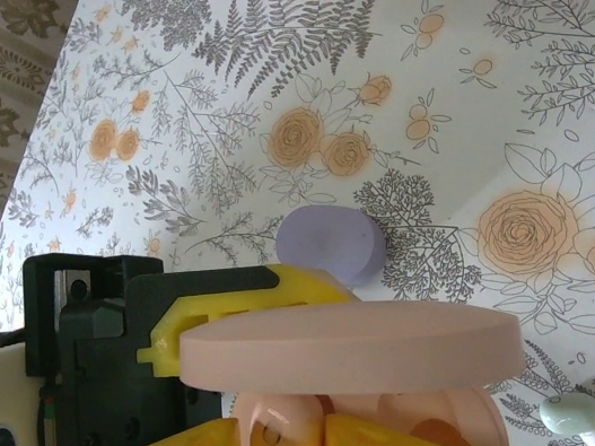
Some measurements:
Of the two objects the lid and the pink earbud, the closer one to the fingertips is the pink earbud.
To get the pink earbud seen at <287, 440> to the position of the lilac case seen at <330, 245>, move it in camera terms 2.5 cm to the right, 4.6 cm up and 14.2 cm forward.
